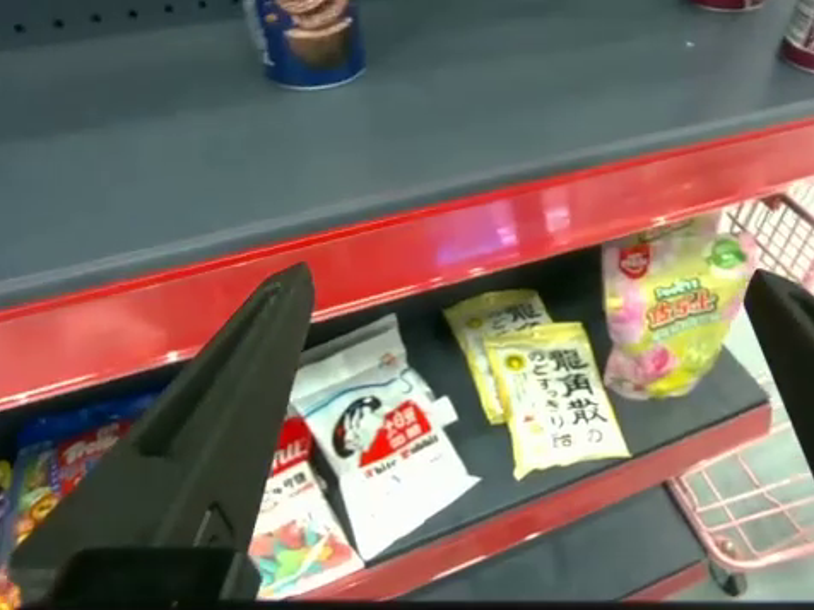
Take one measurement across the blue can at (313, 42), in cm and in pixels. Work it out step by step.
True size: about 6.4 cm
Opposite edges: (257, 42), (361, 42)
Apparent size = 361 - 257 = 104 px
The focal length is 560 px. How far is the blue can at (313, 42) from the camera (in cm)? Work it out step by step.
Distance = focal length * true size / apparent size = 560 * 6.4 / 104 = 34.5 cm
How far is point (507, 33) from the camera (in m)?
0.416
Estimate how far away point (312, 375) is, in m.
0.627
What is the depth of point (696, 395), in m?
0.685
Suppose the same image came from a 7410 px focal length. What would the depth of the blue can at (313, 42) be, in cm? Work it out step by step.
Distance = focal length * true size / apparent size = 7410 * 6.4 / 104 = 456.0 cm
